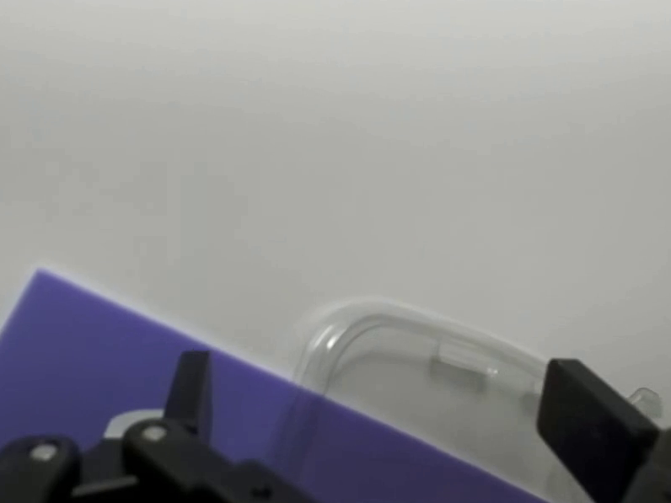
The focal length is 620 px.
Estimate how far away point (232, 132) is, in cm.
16.1
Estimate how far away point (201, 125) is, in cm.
15.8
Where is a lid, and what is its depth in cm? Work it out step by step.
Position in the image: (420, 371)
Opposite edges: (446, 451), (499, 340)
Span in the image = √((499 - 446)² + (451 - 340)²) = 123 px
Actual span ≈ 4.4 cm
Depth = focal length × actual span / span in the image = 620 × 4.4 / 123 = 22.2 cm
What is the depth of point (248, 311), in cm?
17.5
